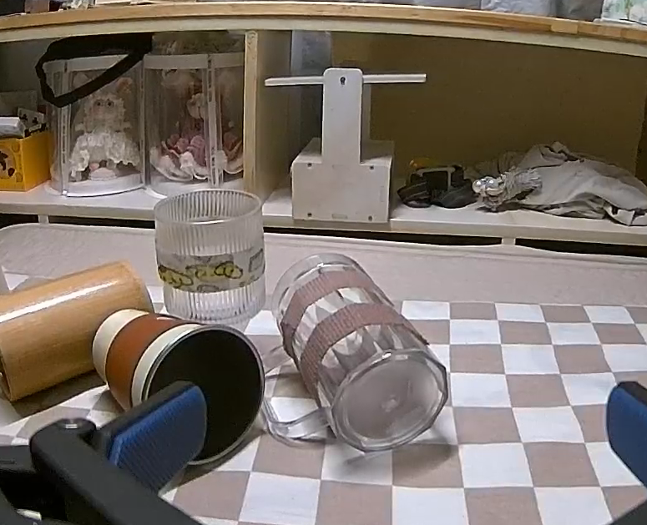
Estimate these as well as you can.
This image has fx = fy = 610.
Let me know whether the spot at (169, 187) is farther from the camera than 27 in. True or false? true
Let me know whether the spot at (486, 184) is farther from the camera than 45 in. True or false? false
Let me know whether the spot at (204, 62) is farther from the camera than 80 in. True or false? false
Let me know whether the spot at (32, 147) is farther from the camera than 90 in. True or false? false
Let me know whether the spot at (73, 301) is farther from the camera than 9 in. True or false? true
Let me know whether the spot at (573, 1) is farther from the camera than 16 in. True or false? true
